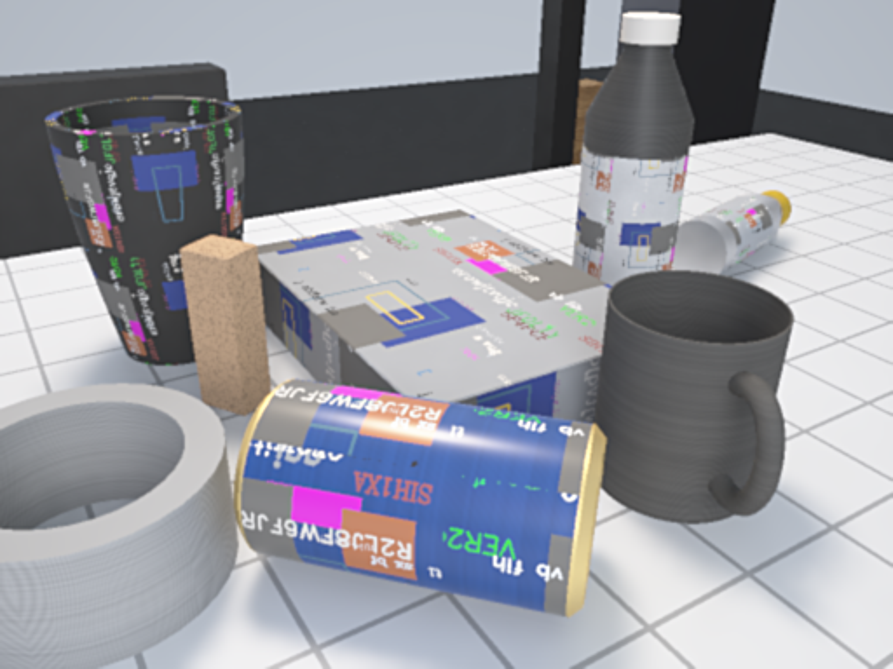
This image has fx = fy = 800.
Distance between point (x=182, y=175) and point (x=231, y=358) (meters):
0.091
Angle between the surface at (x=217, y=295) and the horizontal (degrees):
90
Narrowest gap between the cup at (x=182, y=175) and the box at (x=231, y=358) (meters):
0.021
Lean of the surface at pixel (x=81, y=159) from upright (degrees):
2
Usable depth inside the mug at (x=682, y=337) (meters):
0.080
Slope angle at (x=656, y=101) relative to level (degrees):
64
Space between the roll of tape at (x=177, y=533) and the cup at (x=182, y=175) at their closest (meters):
0.093
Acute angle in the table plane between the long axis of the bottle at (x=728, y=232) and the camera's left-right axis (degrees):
48
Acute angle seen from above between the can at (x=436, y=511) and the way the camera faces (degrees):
75
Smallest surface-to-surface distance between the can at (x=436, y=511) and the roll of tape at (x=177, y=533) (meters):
0.006
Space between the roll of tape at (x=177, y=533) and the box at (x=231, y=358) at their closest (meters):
0.055
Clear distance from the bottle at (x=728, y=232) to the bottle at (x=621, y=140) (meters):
0.050
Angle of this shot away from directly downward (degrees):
63
